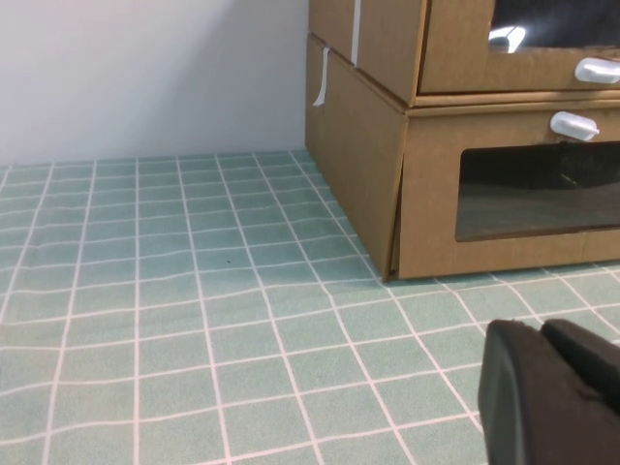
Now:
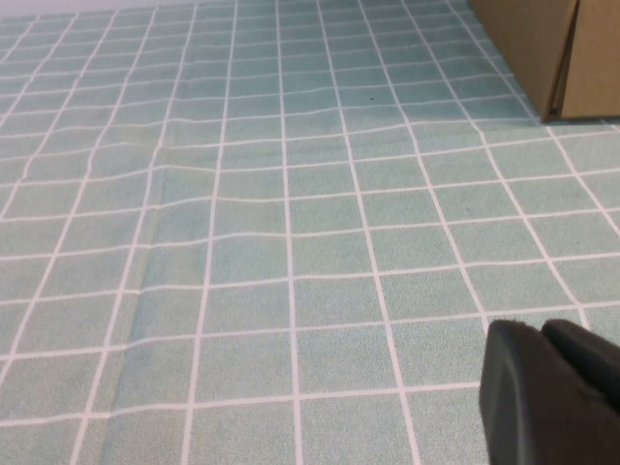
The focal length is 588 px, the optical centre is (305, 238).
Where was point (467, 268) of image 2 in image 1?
[319, 445]
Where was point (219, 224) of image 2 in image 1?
[59, 413]
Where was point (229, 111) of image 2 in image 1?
[80, 279]
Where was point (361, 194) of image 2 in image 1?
[216, 366]
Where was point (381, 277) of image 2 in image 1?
[233, 463]
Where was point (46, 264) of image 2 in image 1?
out of view
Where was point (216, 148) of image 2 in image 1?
[62, 322]
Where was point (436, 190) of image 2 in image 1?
[289, 357]
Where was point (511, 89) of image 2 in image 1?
[355, 250]
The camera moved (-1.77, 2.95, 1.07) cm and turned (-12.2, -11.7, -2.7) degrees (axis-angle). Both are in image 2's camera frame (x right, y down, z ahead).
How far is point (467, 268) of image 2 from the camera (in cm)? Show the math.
Same point in image 1: (319, 445)
Lens distortion: small
With the camera's turn undone = (319, 445) rotated by (12.2, 11.7, 2.7) degrees = (431, 318)
Parallax in y = 318 - 268 = 50 px
Pixels from centre = 318 - 238 = 80 px
Depth = (focal length * move down - pixels from centre * move ahead) / parallax = (588 * 2.95 - 80 * 1.07) / 50 = (1734.6 - 85.6) / 50 = 1649 / 50 = 33.0 cm
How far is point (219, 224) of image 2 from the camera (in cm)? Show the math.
Same point in image 1: (59, 413)
Lens distortion: small
With the camera's turn undone = (59, 413) rotated by (12.2, 11.7, 2.7) degrees = (193, 268)
Parallax in y = 268 - 224 = 44 px
Pixels from centre = 268 - 238 = 30 px
Depth = (focal length * move down - pixels from centre * move ahead) / parallax = (588 * 2.95 - 30 * 1.07) / 44 = (1734.6 - 32.1) / 44 = 1702.5 / 44 = 38.7 cm
